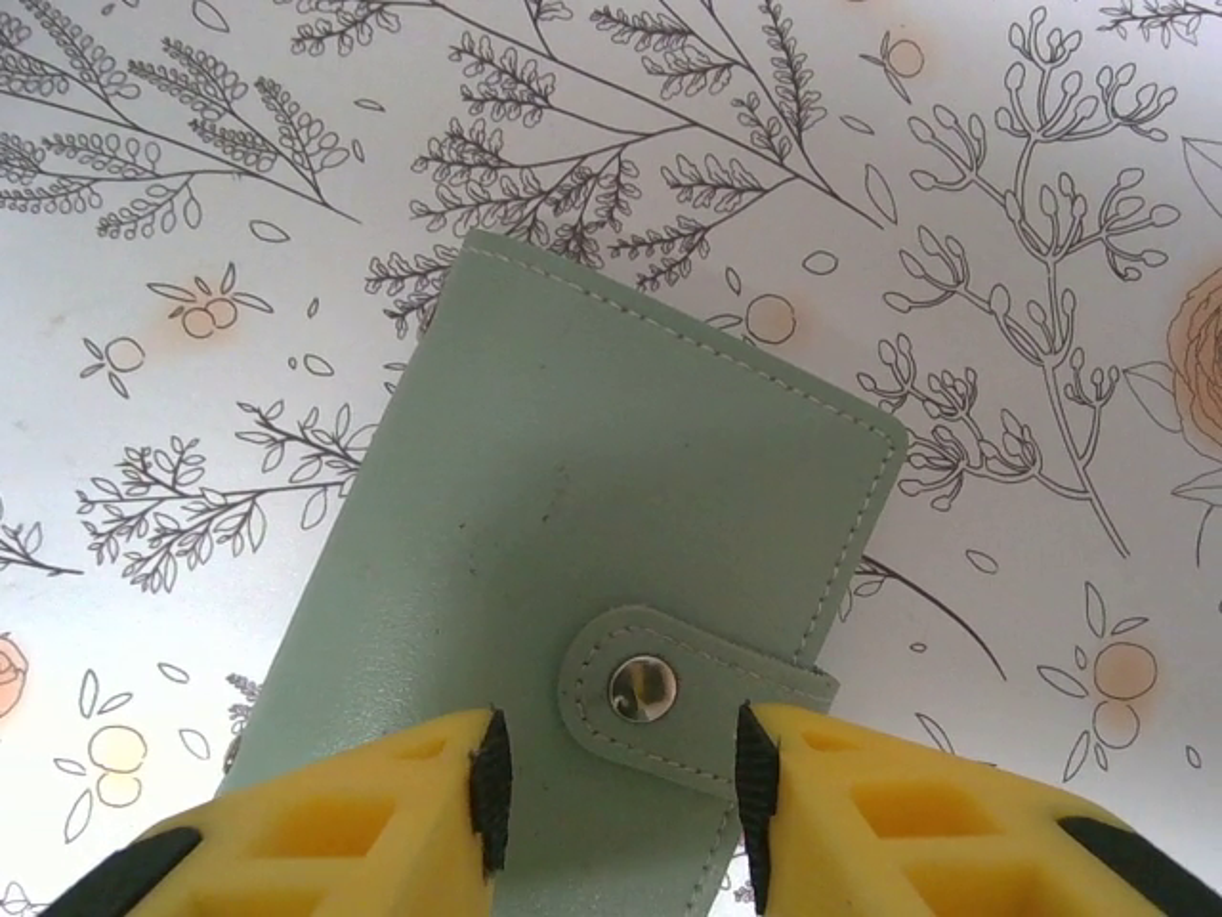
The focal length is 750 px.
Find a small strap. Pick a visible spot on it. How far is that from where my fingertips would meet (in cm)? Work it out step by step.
Where the fingertips would meet: pixel (626, 742), depth ≈ 9.3 cm
Small strap: pixel (684, 746), depth ≈ 10.8 cm
Ahead = object depth − fingertip depth = 10.8 − 9.3 = 1.5 cm
Right of the fingertips ≈ 0.9 cm
Down from the fingertips ≈ 0.6 cm
Distance = √(ahead² + right² + down²) = √(1.5² + 0.9² + 0.6²) = 1.8 cm
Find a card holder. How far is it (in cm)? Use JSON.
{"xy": [604, 486], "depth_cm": 11.0}
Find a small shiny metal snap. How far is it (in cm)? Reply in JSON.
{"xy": [642, 688], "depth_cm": 10.6}
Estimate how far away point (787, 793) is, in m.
0.073
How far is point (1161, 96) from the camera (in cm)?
14.0
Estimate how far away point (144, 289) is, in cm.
12.1
